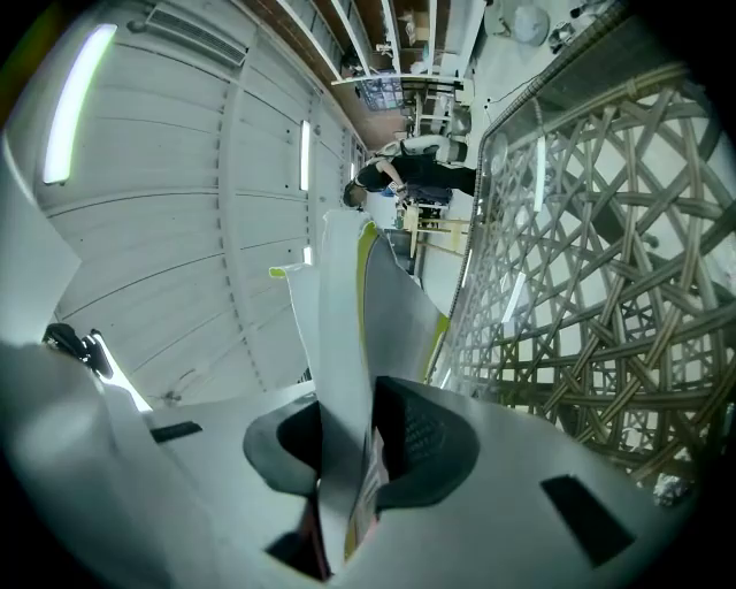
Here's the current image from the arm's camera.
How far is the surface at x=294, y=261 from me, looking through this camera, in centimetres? roughly 329.4 cm
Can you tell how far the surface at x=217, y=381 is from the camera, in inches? roughly 70.0 in
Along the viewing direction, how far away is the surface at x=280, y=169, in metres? roughly 2.362 m
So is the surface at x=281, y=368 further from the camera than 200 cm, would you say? yes
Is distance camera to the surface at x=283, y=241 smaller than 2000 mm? no
